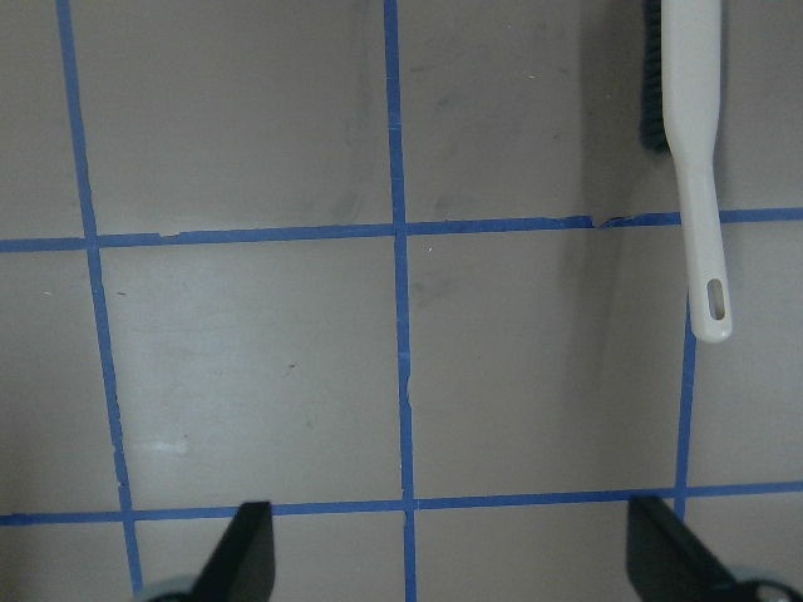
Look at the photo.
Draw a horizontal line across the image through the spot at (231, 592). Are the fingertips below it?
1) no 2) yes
1) no
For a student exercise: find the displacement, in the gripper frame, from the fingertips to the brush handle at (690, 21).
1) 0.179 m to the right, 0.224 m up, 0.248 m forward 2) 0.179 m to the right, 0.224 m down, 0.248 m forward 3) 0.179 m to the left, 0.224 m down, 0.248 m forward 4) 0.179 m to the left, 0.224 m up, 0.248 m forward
1) 0.179 m to the right, 0.224 m up, 0.248 m forward
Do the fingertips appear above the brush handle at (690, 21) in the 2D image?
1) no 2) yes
1) no
